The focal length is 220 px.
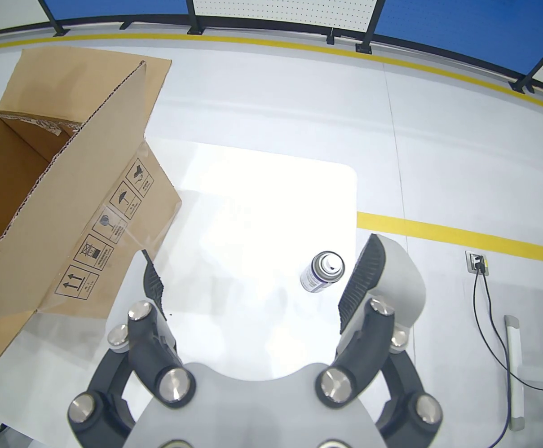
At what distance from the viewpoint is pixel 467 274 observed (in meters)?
0.963

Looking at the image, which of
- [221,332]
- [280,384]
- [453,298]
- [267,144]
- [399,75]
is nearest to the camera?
[280,384]

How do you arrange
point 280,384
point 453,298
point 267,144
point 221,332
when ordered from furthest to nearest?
point 267,144, point 453,298, point 221,332, point 280,384

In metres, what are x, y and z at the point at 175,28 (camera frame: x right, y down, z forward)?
(-0.920, -1.873, 1.971)

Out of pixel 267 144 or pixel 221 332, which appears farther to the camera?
pixel 267 144

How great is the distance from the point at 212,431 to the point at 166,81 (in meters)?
2.152

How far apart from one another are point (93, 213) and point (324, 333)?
35.1 centimetres

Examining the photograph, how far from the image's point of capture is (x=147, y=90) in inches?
11.30

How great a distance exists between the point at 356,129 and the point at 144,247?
1480mm

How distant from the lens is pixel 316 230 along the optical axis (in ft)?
1.352

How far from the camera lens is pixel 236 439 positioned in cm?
4.5

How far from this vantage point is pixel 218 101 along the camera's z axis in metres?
1.559

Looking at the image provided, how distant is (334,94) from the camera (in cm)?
162.0

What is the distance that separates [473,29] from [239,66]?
190.8 cm

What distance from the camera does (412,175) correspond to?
1246 millimetres

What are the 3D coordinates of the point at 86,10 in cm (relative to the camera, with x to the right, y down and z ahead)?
(-175.8, -205.5, 181.6)

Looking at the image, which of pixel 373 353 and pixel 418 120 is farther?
pixel 418 120

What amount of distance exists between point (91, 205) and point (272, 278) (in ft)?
0.881

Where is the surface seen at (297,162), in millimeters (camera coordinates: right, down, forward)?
(51, -128, 477)

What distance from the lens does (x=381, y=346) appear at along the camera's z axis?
0.066 meters

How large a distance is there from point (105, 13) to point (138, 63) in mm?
2741

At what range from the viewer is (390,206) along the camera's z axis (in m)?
1.138

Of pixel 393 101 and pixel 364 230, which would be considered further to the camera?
pixel 393 101
